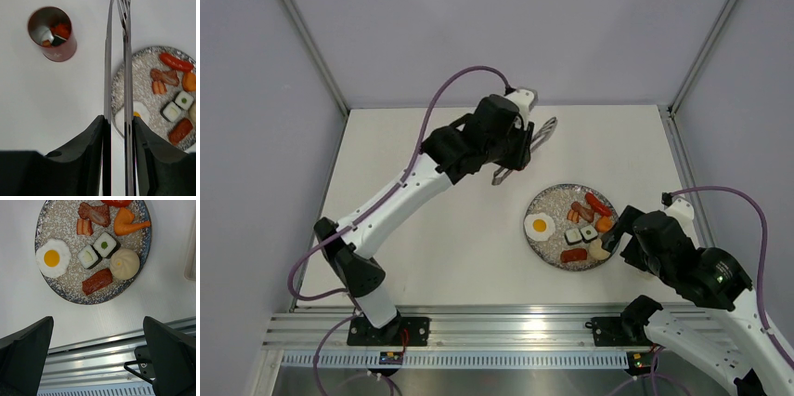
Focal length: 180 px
Lining my fingers up with the red lunch box @ (51, 33) takes a sideways move of 0.17 m to the left.
Projected onto the approach axis, the distance from the fingertips to the red lunch box @ (51, 33) comes to 0.31 m.
